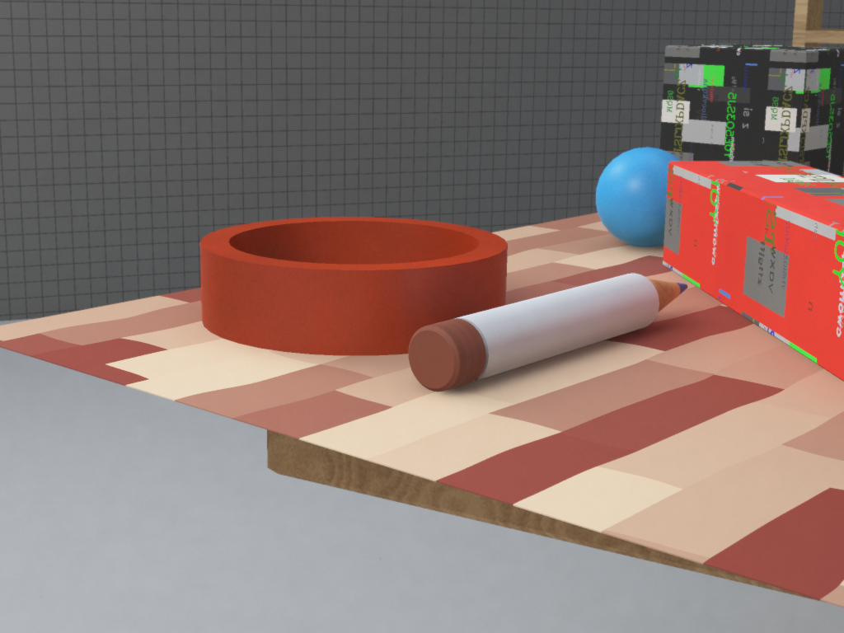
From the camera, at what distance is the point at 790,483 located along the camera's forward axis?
0.279 meters

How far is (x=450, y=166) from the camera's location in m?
3.381

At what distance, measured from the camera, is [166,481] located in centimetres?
204.9

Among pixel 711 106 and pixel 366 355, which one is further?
pixel 711 106

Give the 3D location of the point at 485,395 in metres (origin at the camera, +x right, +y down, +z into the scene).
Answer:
(0.016, 0.020, 0.339)

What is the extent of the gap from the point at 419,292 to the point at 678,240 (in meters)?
0.150

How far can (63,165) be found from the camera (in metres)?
3.019

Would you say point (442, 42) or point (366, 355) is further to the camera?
point (442, 42)

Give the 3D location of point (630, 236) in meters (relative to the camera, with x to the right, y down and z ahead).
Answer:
(0.082, -0.031, 0.536)

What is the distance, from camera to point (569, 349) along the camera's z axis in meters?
0.376

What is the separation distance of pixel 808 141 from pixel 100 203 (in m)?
2.609

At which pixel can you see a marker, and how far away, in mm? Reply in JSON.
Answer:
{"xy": [535, 329], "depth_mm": 358}

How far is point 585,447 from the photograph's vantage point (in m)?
0.300

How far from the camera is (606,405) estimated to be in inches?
13.07

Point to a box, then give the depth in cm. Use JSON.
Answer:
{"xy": [754, 104], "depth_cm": 63.2}

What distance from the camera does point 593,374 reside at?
35.9 centimetres

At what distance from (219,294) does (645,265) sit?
18.6 centimetres

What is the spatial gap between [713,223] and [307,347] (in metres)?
0.156

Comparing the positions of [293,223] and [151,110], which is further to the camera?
[151,110]
